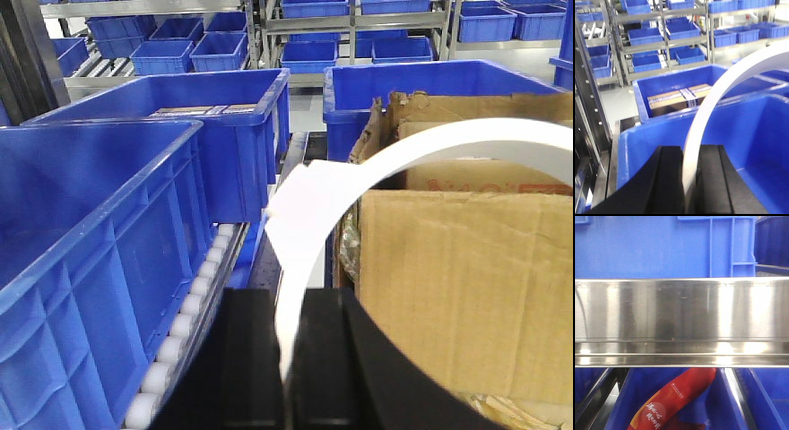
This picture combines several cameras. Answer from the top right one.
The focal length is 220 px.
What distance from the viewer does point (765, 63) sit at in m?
0.116

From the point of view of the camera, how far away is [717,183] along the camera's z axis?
0.081 m

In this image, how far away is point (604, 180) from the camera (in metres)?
0.570

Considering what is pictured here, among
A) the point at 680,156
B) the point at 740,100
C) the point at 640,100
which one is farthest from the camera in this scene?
the point at 640,100

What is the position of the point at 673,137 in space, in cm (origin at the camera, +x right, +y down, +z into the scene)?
(-1.6, 5.9, 43.3)

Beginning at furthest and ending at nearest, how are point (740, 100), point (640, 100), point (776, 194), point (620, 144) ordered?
1. point (640, 100)
2. point (740, 100)
3. point (776, 194)
4. point (620, 144)

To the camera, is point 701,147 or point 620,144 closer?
point 701,147

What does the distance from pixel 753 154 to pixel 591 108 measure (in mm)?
482

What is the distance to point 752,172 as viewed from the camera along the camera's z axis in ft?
1.559

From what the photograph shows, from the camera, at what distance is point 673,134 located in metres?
0.431

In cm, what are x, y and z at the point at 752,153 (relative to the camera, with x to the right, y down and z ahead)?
(15.8, 10.3, 49.4)

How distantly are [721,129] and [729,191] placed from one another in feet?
1.288

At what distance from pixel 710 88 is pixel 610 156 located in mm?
429

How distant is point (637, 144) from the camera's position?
0.406 meters

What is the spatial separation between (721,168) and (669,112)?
0.669 metres

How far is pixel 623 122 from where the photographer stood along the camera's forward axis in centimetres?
86.8

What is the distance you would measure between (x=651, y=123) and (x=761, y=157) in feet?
0.857

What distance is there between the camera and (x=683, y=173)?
0.096 m

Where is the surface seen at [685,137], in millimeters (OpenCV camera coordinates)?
(7, 60, 441)

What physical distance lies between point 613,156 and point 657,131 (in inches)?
11.29

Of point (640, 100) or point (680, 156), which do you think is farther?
point (640, 100)

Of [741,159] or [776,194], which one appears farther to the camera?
[741,159]

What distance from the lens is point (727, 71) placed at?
111 mm
